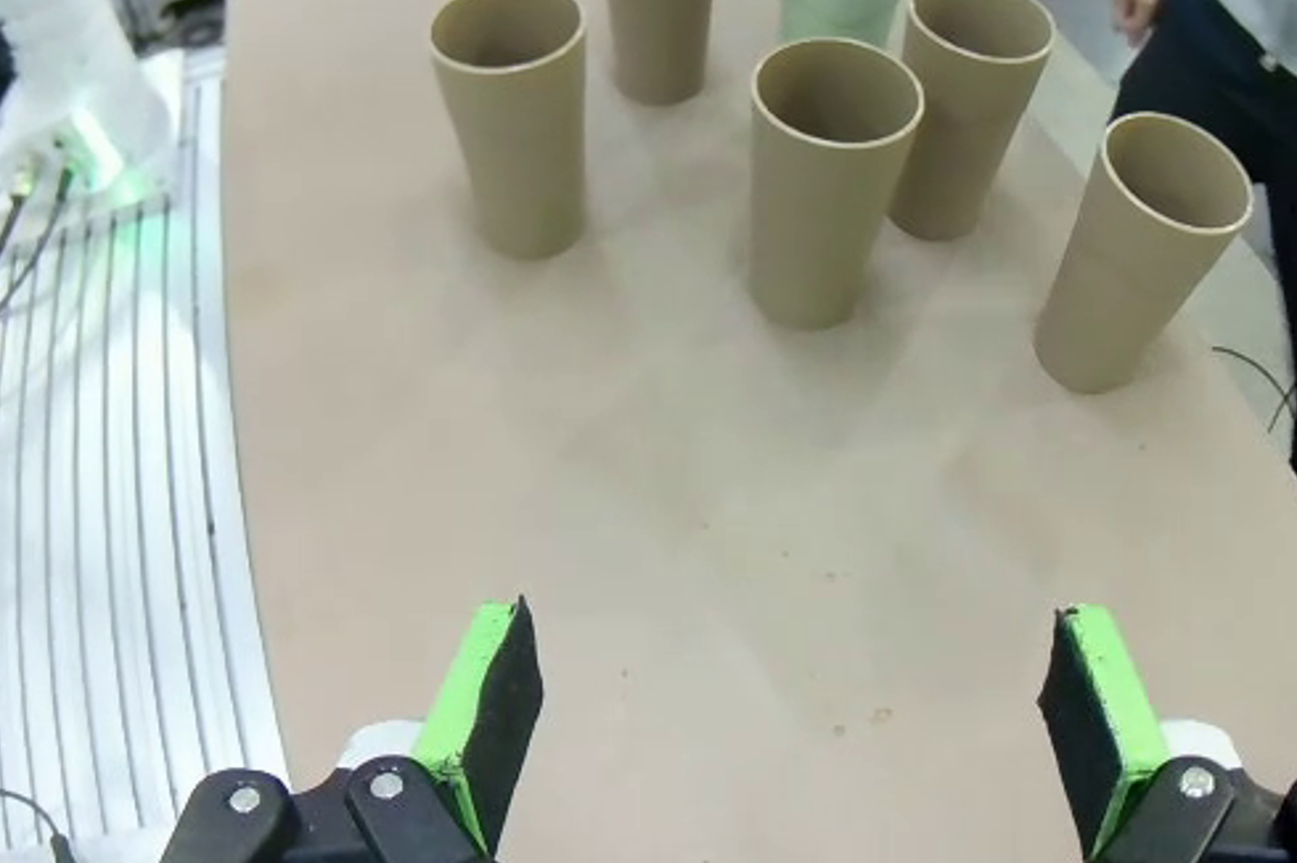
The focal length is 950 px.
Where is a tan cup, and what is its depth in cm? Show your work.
Location: (509, 38)
Edge pixels: (451, 120), (581, 120)
Apparent size = 581 - 451 = 130 px
Physical size: about 7.3 cm
Distance from the camera = focal length * physical size / apparent size = 950 * 7.3 / 130 = 53.3 cm
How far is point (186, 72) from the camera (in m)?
0.927
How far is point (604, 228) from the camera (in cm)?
61.8
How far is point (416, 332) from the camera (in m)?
0.567
